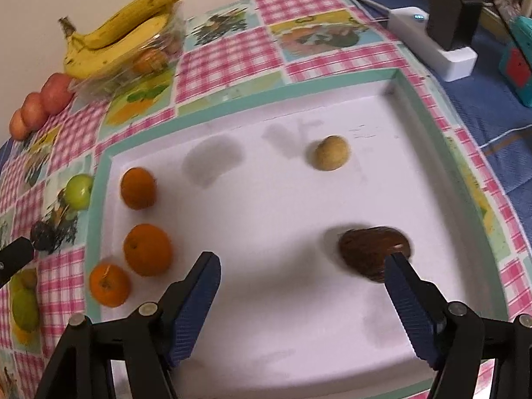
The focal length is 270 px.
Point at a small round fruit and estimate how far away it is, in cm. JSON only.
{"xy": [333, 153], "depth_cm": 18.3}
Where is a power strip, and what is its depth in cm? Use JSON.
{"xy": [431, 43], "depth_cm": 22.4}
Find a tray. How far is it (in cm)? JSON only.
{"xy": [431, 177], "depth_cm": 18.2}
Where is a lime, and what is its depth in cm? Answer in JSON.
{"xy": [79, 191], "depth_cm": 19.4}
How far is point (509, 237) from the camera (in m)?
0.156
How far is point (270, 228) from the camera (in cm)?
18.3
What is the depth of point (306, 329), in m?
0.151
